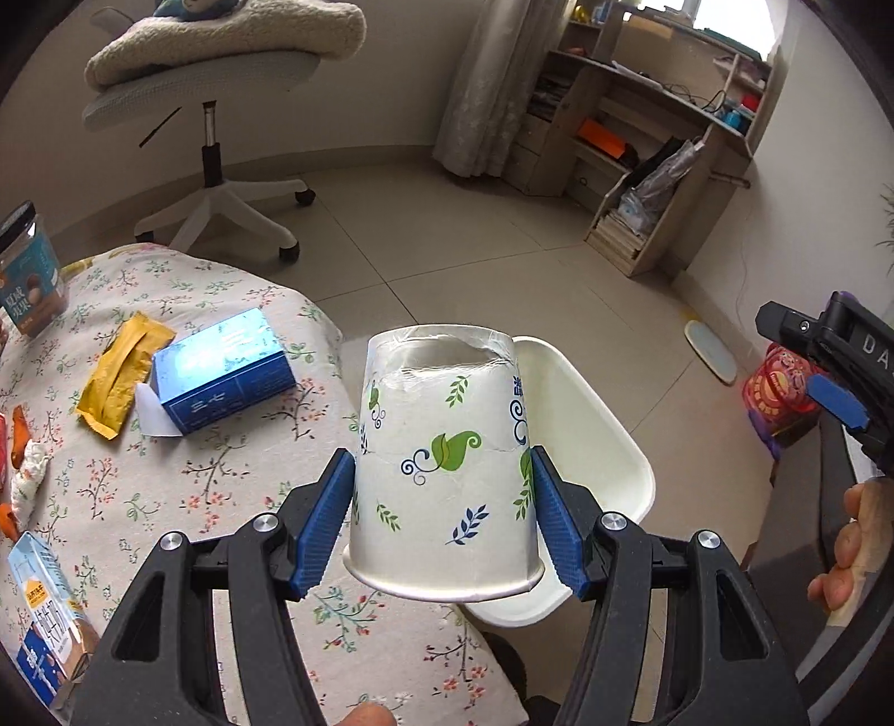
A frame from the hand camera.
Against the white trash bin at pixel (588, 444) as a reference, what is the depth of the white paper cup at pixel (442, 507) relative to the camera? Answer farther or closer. Closer
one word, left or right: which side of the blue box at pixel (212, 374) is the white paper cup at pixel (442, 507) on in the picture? Right
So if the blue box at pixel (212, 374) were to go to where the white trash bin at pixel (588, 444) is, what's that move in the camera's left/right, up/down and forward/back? Right 326 mm, down 78 mm and forward 133 mm
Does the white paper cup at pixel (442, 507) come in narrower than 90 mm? Yes
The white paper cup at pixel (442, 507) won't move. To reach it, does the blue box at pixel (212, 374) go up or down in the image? Down
